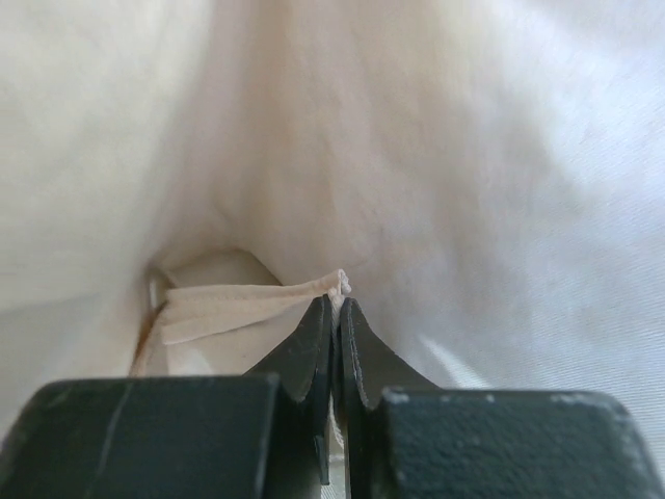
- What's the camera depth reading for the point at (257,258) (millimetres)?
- 198 millimeters
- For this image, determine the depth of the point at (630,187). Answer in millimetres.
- 86 millimeters
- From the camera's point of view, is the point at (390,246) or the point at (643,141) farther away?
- The point at (390,246)
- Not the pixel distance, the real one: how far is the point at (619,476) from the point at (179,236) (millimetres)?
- 204 millimeters
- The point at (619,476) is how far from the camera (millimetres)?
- 29 millimeters
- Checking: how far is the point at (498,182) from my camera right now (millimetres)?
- 107 millimeters
